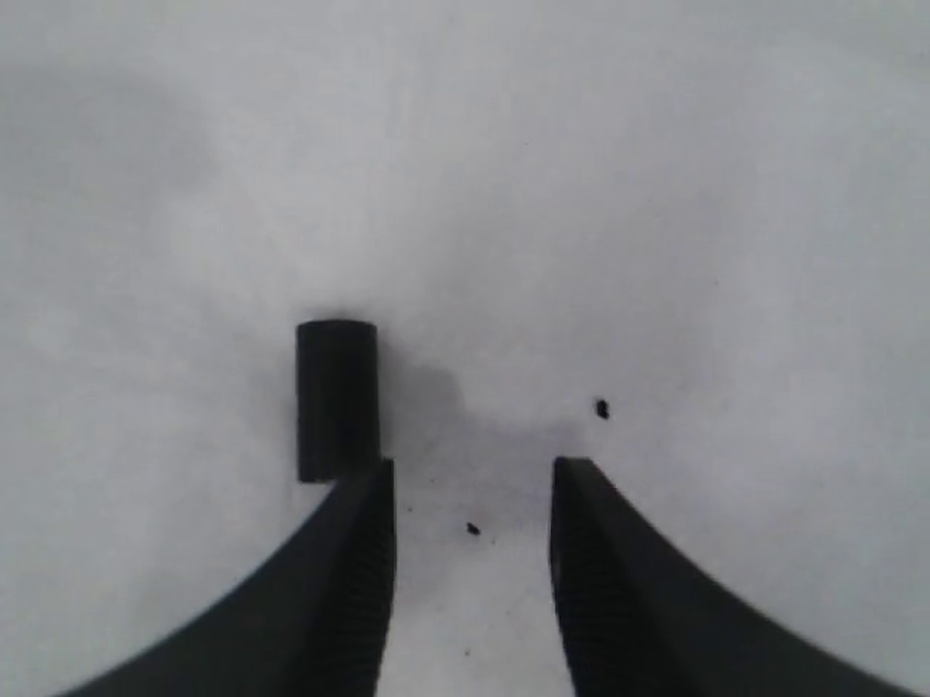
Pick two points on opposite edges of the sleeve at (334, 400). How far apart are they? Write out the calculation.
Physical span ≈ 1.7 cm
Endpoints: (297, 401), (379, 400)
Apparent span = √((379 - 297)² + (401 - 400)²) = 82 px
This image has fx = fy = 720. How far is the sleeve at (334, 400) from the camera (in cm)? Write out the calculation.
Depth = focal length · physical span / apparent span = 720 · 1.7 / 82 = 14.9 cm
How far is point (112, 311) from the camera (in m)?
0.159
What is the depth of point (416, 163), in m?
0.175
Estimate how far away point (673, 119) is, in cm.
18.7
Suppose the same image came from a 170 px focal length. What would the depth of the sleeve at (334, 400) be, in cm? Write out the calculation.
Depth = focal length · physical span / apparent span = 170 · 1.7 / 82 = 3.5 cm
